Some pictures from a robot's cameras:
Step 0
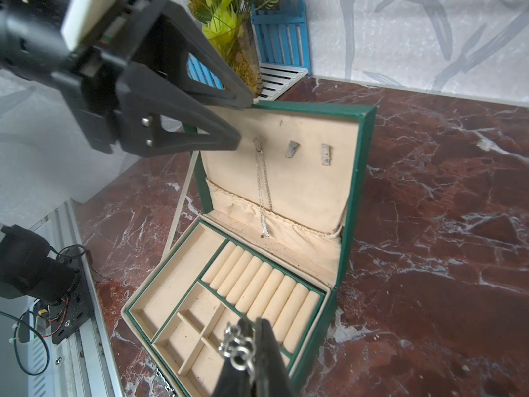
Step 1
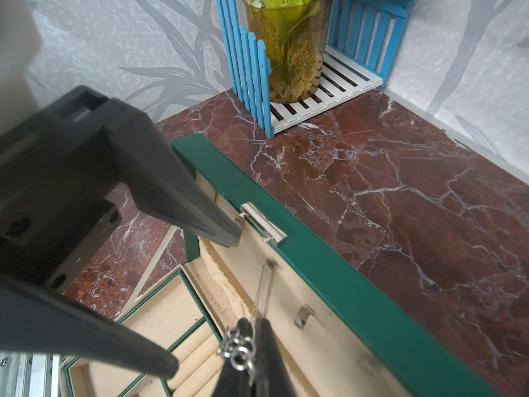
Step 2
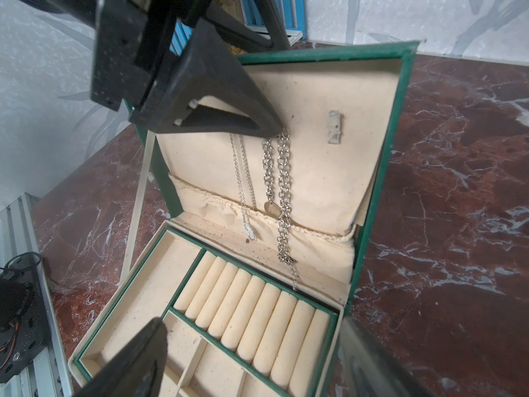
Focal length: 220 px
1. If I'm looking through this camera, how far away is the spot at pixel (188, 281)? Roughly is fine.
Somewhere near 236 mm.
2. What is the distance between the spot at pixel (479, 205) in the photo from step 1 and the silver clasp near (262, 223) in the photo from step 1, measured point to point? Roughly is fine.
It's about 380 mm.
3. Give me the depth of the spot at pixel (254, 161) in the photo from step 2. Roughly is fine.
I'd estimate 190 mm.
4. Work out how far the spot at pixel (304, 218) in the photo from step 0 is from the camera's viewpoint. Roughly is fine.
It's roughly 256 mm from the lens.
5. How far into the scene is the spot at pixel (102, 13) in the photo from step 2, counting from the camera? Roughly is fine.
It's roughly 70 mm from the lens.
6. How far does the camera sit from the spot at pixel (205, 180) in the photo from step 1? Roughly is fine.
163 mm or so.
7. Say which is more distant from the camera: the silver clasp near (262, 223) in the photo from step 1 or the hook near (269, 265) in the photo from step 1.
The hook is farther.
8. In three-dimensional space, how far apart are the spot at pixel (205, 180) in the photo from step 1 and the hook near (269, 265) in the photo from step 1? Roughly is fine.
Estimated: 76 mm.
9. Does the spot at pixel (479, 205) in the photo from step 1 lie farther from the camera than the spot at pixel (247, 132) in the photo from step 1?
no
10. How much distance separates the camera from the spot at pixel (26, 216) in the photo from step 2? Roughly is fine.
Somewhere near 473 mm.
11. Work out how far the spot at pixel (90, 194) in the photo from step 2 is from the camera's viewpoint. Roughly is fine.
I'd estimate 453 mm.
